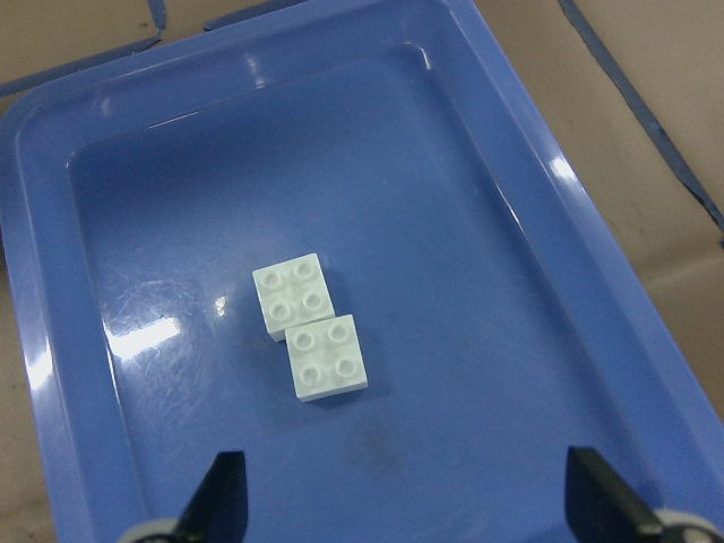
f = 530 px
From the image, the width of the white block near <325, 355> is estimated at 3.5 centimetres.
